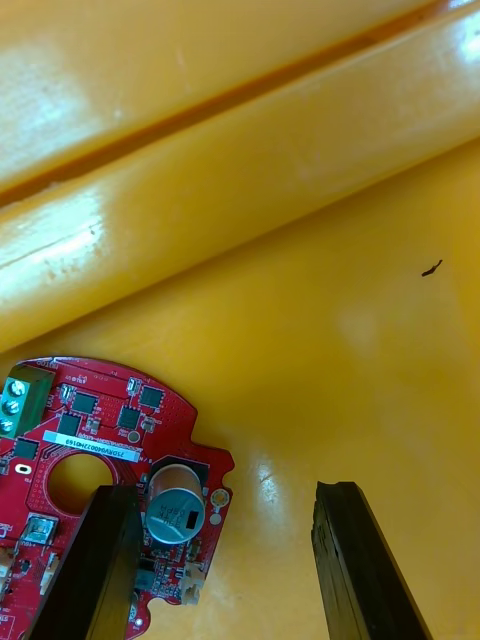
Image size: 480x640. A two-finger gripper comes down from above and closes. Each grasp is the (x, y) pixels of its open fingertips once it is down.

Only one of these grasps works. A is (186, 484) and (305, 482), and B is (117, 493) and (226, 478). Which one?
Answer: B

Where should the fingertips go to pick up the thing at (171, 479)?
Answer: [[108, 495], [235, 488]]

